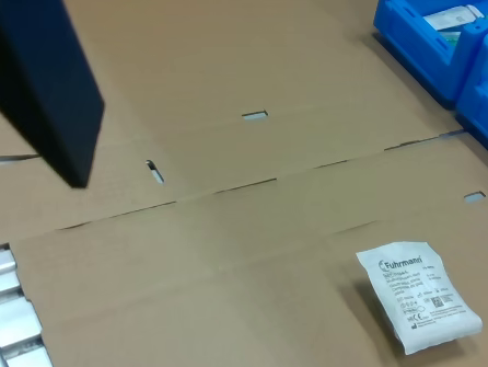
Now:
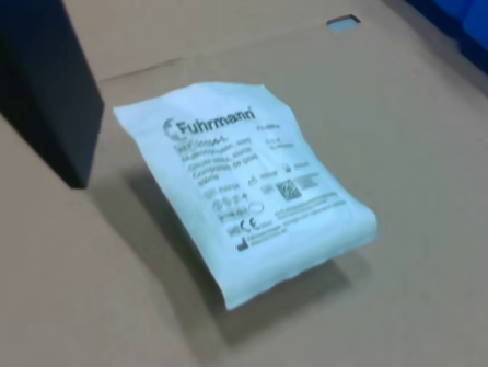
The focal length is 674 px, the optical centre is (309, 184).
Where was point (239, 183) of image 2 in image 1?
[413, 296]
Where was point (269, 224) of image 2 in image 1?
[427, 317]
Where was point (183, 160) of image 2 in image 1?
[387, 281]
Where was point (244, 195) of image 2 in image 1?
[415, 302]
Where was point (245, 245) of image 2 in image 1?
[415, 326]
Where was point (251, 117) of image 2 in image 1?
[420, 261]
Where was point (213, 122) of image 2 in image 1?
[401, 263]
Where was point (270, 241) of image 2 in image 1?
[427, 326]
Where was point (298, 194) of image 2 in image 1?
[442, 304]
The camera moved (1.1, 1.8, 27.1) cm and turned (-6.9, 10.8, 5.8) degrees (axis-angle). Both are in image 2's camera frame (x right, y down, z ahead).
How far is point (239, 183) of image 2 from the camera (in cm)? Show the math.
Same point in image 1: (413, 296)
Lens distortion: small
With the camera's turn undone = (413, 296) rotated by (6.9, -10.8, -5.8) degrees = (291, 208)
Parallax in x = 291 - 239 = 52 px
Pixels from centre = 291 - 309 = -18 px
Depth = (focal length · move right - pixels from centre · move ahead) / parallax = (674 · 1.1 - (-18) · 27.1) / 52 = (741.4 - (-487.8)) / 52 = 1229.2 / 52 = 23.6 cm
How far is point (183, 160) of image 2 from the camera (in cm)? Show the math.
Same point in image 1: (387, 281)
Lens distortion: small
With the camera's turn undone = (387, 281) rotated by (6.9, -10.8, -5.8) degrees = (265, 197)
Parallax in x = 265 - 183 = 82 px
Pixels from centre = 265 - 309 = -44 px
Depth = (focal length · move right - pixels from centre · move ahead) / parallax = (674 · 1.1 - (-44) · 27.1) / 82 = (741.4 - (-1192.4)) / 82 = 1933.8 / 82 = 23.6 cm
